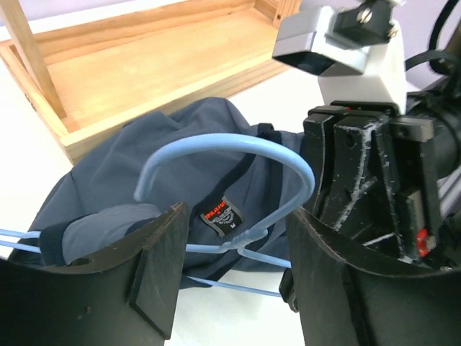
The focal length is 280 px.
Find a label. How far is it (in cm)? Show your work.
Position in the image: (223, 218)
Opposite edges: (213, 207), (233, 229)
Span in pixels = √((233 − 213)² + (229 − 207)²) = 30 px
Actual span ≈ 3.6 cm
Distance = focal length × actual span ÷ span in pixels = 280 × 3.6 ÷ 30 = 33.6 cm
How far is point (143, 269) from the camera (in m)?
0.08
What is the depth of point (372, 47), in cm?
14.8
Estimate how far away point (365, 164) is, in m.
0.15
